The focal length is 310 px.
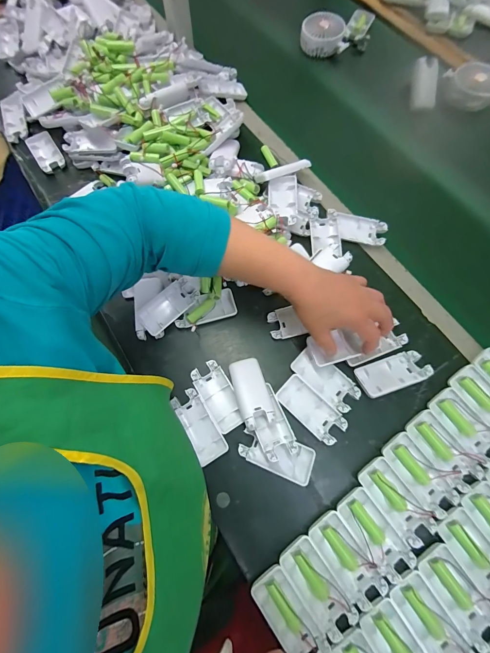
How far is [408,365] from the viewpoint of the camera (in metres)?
0.46

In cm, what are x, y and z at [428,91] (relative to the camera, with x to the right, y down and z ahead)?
(35.5, -46.8, 59.6)

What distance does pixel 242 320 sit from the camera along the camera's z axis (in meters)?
0.48

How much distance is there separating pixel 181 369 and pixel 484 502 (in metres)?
0.42

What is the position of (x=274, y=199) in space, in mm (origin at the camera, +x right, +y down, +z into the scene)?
(46, -217, 503)

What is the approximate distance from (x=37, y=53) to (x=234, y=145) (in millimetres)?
491

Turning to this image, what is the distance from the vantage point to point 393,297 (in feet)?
1.64

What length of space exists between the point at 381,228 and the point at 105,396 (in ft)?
1.57

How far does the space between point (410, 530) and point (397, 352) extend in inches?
8.62

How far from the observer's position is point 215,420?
0.43 meters

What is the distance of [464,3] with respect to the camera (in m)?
0.64

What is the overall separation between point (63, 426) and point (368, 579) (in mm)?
396

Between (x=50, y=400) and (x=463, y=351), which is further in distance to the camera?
(x=463, y=351)

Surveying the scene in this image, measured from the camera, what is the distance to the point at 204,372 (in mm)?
452

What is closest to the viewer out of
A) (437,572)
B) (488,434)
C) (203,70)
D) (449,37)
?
(437,572)

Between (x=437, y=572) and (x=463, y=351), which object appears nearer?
(x=437, y=572)

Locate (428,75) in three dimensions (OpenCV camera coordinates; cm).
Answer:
(35.1, -49.0, 58.4)

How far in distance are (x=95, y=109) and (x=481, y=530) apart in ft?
2.78

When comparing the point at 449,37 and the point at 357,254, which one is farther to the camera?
the point at 449,37

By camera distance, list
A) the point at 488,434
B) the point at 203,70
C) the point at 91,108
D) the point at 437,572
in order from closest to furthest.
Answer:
the point at 437,572, the point at 488,434, the point at 91,108, the point at 203,70

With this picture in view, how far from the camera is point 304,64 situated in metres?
0.66

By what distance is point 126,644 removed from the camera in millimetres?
227

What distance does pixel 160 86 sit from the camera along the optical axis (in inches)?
20.28
